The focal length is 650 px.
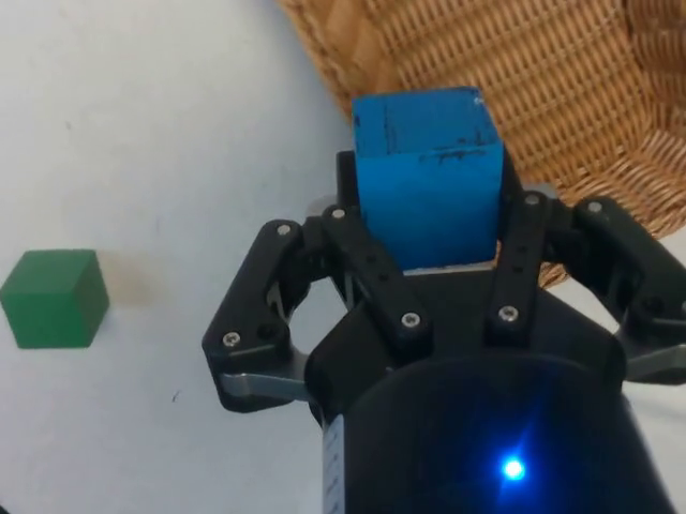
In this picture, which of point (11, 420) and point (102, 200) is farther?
point (11, 420)

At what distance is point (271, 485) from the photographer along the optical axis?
633 mm

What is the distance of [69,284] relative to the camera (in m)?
0.43

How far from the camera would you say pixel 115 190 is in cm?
43.9

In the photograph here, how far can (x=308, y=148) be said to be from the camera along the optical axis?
0.42 meters

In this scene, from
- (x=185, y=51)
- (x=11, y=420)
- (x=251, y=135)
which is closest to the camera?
(x=185, y=51)

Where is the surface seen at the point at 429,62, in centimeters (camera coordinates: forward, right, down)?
(37.8, 4.9, -11.9)

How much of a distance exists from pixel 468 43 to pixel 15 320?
0.34 meters

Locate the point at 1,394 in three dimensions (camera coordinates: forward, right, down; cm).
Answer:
(55.0, -28.7, 10.6)

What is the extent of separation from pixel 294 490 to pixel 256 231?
0.30 meters

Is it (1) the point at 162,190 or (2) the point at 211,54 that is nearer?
(2) the point at 211,54

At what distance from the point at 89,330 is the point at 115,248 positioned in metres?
0.06

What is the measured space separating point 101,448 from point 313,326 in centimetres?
24.1

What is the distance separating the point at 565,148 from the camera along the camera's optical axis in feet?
1.35

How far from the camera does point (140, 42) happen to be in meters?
0.38

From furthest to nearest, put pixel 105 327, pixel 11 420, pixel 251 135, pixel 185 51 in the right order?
1. pixel 11 420
2. pixel 105 327
3. pixel 251 135
4. pixel 185 51

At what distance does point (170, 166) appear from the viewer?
429mm

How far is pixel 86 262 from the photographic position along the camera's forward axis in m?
0.45

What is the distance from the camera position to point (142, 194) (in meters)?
0.44

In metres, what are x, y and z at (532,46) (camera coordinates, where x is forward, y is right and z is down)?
(0.373, 0.106, -0.126)

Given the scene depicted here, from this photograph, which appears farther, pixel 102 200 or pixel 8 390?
pixel 8 390

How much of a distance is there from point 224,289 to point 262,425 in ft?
0.51

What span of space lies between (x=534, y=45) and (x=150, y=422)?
0.43 metres
